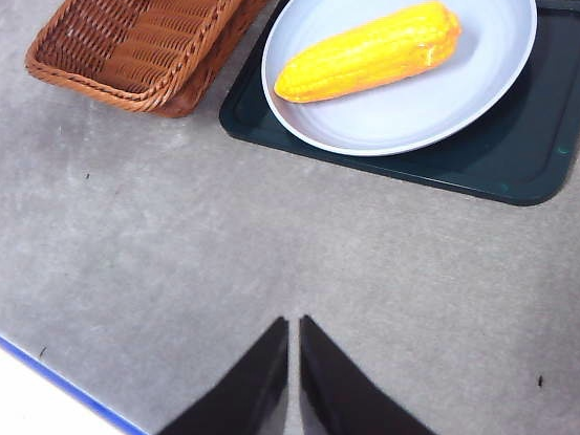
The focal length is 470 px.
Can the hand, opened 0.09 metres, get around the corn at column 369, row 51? yep
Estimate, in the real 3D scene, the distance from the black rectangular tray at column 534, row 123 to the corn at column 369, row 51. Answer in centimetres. 11.8
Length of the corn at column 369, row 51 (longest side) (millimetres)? 136
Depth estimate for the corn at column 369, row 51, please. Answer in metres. 0.325
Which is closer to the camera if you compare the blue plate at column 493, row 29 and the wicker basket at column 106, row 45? blue plate
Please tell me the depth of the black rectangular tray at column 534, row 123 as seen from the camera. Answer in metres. 0.309
